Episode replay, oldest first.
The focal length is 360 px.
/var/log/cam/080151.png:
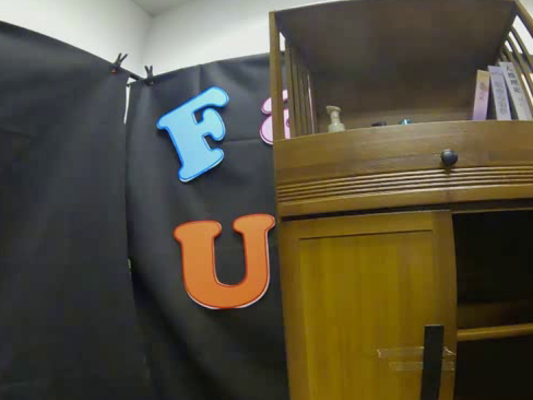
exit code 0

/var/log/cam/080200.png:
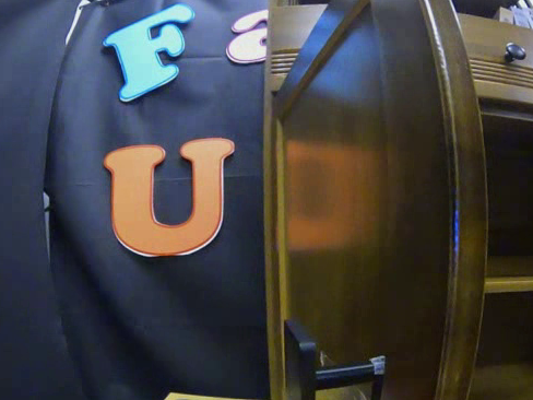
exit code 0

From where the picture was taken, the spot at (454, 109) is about 4.2 in away.
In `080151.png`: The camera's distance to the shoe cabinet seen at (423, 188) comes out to 18.5 in.
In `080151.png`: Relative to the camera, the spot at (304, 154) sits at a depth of 21.6 in.
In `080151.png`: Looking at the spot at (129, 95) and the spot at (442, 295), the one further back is the spot at (129, 95).
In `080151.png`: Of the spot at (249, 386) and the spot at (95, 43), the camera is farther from the spot at (95, 43).
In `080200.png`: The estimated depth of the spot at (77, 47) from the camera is 30.5 in.
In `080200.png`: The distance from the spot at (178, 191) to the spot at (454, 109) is 27.7 in.
